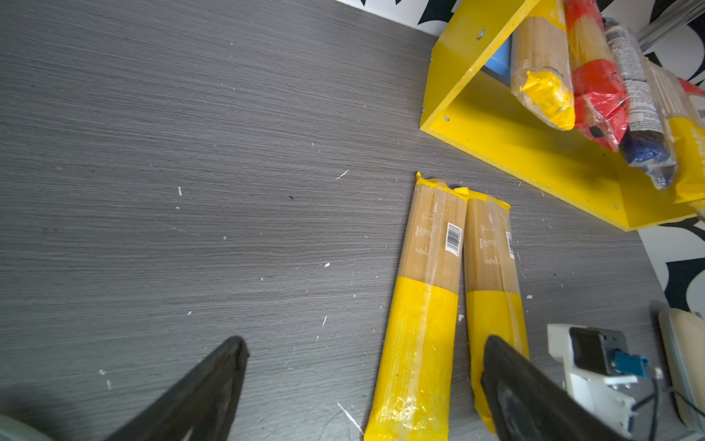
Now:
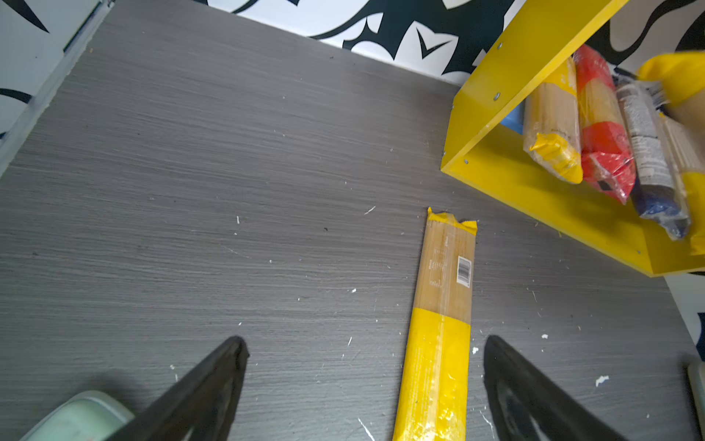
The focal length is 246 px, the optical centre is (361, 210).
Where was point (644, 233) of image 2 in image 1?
[620, 188]
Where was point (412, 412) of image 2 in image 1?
[392, 385]
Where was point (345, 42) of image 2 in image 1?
out of view
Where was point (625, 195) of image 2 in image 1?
[617, 141]
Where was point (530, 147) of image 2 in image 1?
[519, 88]
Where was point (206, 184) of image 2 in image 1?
[135, 149]
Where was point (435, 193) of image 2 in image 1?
[415, 153]
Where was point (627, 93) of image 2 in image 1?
[615, 35]
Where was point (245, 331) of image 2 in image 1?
[197, 321]
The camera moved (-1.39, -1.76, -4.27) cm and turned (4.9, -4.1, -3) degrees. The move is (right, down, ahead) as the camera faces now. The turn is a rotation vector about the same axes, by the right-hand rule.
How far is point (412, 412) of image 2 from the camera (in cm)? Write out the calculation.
In image 1: (392, 385)
Lens distortion: small, but non-square pixels can throw off triangulation
Depth ≈ 28.3 cm
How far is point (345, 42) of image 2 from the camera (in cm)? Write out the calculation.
In image 1: out of view, so can't triangulate
Depth ≈ 53.2 cm
